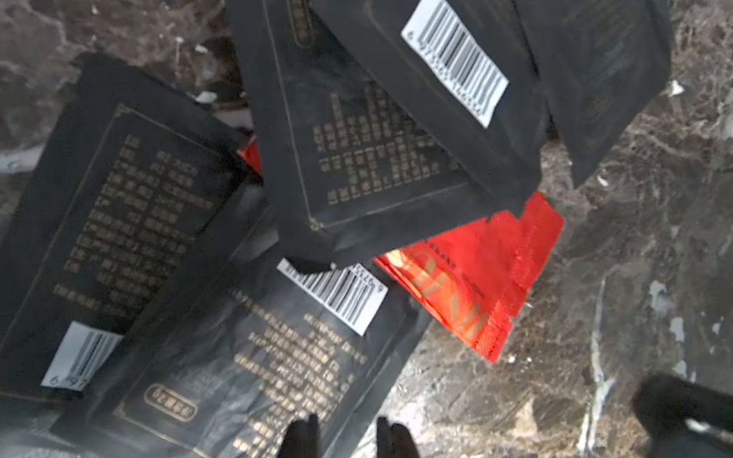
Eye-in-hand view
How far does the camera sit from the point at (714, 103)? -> 7.8in
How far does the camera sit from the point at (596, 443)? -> 8.2in
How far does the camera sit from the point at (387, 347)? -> 6.0in
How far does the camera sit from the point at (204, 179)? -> 4.8in
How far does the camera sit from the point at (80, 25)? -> 4.2in
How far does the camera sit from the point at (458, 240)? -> 5.5in
